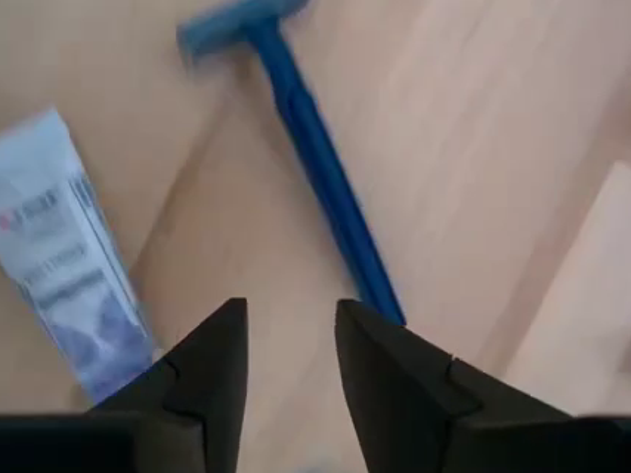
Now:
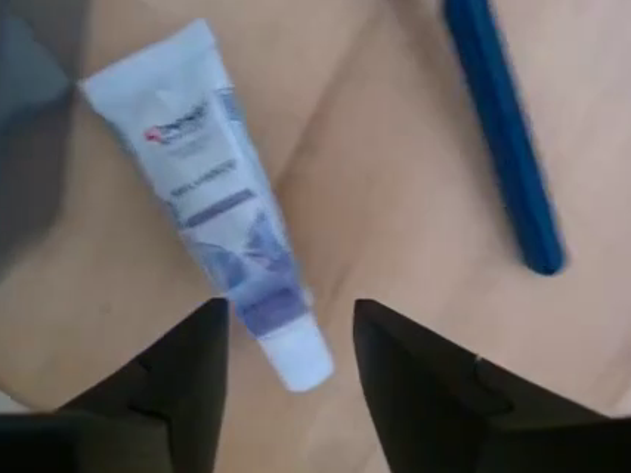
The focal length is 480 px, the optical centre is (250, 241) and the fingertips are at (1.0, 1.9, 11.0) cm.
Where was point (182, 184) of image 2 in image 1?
[34, 267]
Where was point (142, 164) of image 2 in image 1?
out of view
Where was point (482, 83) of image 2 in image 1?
[318, 178]
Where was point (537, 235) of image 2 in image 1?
[375, 304]
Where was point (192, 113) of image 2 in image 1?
[44, 198]
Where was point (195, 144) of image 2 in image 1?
[47, 229]
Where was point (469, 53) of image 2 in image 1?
[304, 151]
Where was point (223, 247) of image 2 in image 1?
[75, 328]
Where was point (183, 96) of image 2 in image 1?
[36, 183]
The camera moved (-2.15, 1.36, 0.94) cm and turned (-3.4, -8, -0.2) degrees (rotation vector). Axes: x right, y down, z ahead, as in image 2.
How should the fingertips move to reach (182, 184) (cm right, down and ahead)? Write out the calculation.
Same point in image 1: (34, 267)
Lens distortion: small
Corrected for the turn = (34, 267) rotated by (3.4, 8, 0.2) degrees = (111, 237)
Parallax in x = 111 - 182 = -71 px
Pixels from centre = 111 - 250 = -139 px
Depth = (focal length * move right - pixels from centre * move ahead) / parallax = (480 * (-2.15) - (-139) * 0.94) / (-71) = (-1032 - (-130.66)) / (-71) = -901.34 / (-71) = 12.7 cm
Right of the camera = (x - centre x) * depth / focal length = (182 - 250) * 12.7 / 480 = -1.8 cm
Down from the camera = (y - centre y) * depth / focal length = (184 - 241) * 12.7 / 480 = -1.5 cm
From the fingertips = (right, down, depth) - fingertips = (-1.8, -1.5, 12.7) - (1.0, 1.9, 11.0) = (-2.8, -3.4, 1.7) cm
Between the fingers? no
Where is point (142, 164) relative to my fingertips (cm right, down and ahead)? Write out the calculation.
Same point in image 1: out of view, so can't triangulate
Depth: about 12.1 cm
Right of the camera = (x - centre x) * depth / focal length = (142 - 250) * 12.1 / 480 = -2.7 cm
Down from the camera = (y - centre y) * depth / focal length = (164 - 241) * 12.1 / 480 = -1.9 cm
From the fingertips = (right, down, depth) - fingertips = (-2.7, -1.9, 12.1) - (1.0, 1.9, 11.0) = (-3.7, -3.8, 1.1) cm
Between the fingers? no
